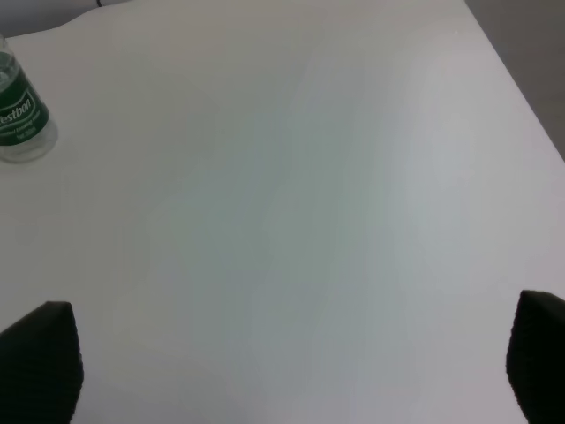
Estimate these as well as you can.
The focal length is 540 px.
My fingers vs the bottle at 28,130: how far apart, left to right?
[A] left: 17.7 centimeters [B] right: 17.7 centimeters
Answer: A
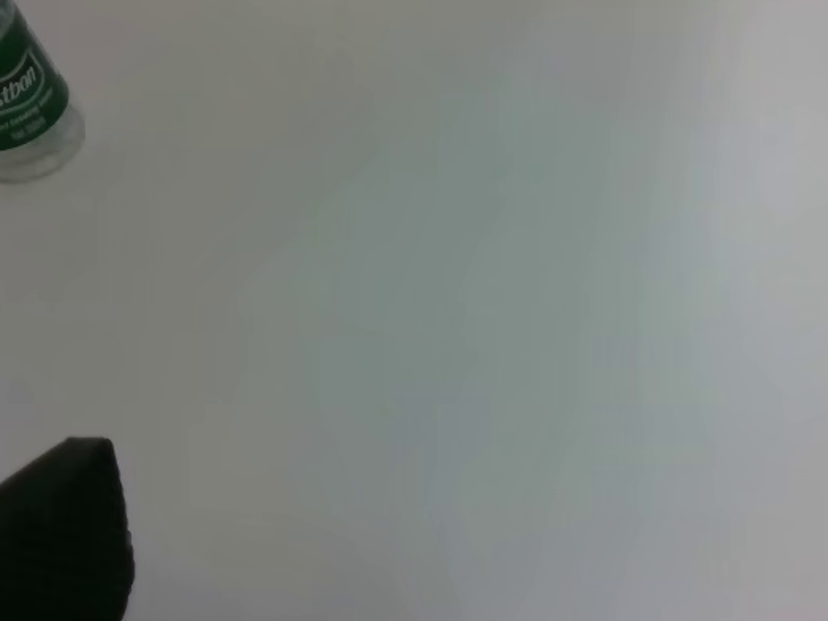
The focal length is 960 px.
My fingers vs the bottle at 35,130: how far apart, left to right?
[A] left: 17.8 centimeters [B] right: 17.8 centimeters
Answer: A
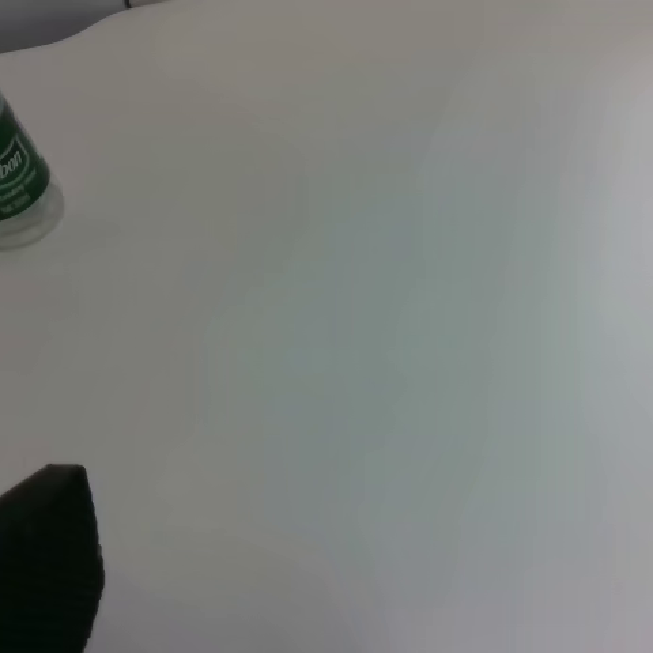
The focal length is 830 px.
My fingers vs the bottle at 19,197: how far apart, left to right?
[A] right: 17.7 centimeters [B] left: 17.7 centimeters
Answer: B
